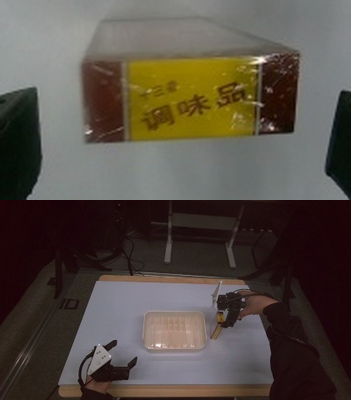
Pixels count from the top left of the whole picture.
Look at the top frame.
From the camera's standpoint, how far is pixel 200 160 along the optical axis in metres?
0.243

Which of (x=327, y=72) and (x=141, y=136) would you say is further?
(x=327, y=72)

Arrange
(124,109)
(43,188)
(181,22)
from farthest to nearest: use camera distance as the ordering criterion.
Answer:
(43,188) > (181,22) > (124,109)

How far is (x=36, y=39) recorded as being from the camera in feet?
0.688

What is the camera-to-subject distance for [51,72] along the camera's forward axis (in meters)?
0.215

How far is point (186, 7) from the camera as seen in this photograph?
217 mm

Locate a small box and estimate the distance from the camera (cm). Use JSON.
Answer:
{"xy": [193, 97], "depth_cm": 10.4}

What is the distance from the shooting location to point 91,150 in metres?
0.231

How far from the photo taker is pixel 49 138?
0.226m

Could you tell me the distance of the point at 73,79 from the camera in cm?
21.9

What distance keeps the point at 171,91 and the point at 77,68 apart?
5.04 inches

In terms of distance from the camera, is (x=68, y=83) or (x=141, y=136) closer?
(x=141, y=136)

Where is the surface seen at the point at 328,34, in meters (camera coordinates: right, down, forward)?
(0.089, -0.038, 0.234)

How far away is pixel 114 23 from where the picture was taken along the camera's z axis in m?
0.206

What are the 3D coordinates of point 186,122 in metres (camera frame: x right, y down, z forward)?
(0.003, 0.006, 0.106)

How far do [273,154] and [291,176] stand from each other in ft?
0.066

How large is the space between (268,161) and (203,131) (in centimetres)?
15.5

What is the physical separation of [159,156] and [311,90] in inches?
3.95
